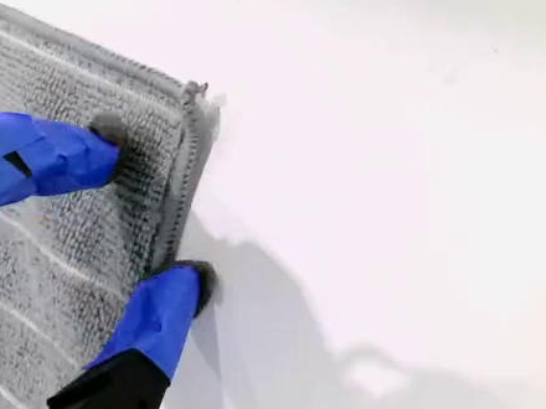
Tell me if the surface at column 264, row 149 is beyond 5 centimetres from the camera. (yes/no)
yes

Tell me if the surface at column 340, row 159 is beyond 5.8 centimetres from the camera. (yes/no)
yes

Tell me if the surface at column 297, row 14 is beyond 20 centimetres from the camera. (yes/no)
no

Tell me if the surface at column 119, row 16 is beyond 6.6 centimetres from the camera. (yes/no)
yes

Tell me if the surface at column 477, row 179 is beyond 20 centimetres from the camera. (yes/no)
no

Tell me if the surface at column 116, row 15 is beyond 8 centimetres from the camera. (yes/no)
yes

